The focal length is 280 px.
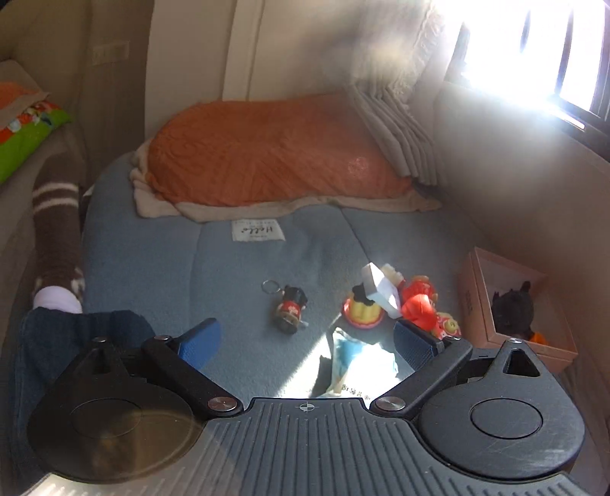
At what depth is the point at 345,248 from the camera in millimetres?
463

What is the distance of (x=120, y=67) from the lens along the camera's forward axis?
72.7cm

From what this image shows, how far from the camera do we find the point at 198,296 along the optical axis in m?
0.336

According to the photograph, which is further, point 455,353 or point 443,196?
point 443,196

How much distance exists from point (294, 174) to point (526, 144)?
513 mm

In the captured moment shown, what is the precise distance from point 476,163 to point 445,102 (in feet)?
0.651

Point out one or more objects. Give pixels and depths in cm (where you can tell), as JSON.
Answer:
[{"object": "yellow-and-red toy", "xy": [361, 311], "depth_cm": 34.0}, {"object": "red toy", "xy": [418, 303], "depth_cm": 32.7}, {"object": "brown striped sock", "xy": [57, 244]}, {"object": "crumpled light blue packet", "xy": [360, 363], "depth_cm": 29.4}, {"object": "white block", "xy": [381, 288], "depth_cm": 33.5}, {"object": "pink cardboard box", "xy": [515, 305], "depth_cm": 33.3}]

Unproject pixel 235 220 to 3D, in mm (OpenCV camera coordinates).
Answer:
(-126, -53, 484)

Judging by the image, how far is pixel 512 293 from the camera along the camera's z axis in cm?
34.8

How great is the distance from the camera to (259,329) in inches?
12.49

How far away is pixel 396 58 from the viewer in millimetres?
519

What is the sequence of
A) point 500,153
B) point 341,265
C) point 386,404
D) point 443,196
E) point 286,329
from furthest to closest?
1. point 443,196
2. point 500,153
3. point 341,265
4. point 286,329
5. point 386,404

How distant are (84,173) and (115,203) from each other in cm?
77.4

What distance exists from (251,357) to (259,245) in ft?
0.659

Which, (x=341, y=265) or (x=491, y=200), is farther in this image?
(x=491, y=200)

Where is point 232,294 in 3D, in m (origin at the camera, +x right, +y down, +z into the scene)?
(-0.095, 0.056, 0.351)

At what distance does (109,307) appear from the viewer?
0.286 metres

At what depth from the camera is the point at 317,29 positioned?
61.4 cm
